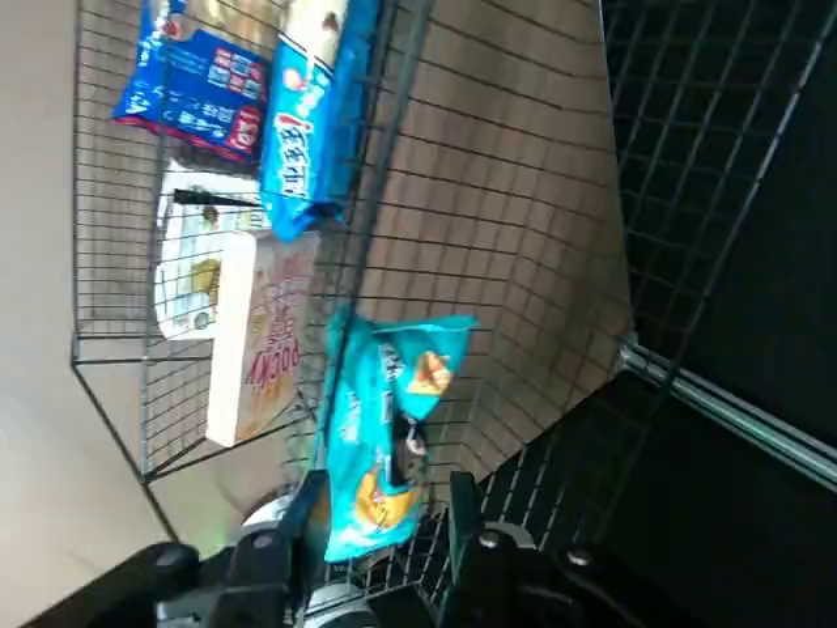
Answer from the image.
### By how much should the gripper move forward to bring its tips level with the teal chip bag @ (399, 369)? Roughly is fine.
4 cm

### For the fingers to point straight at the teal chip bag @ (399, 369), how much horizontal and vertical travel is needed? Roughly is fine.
0 cm right, 3 cm up

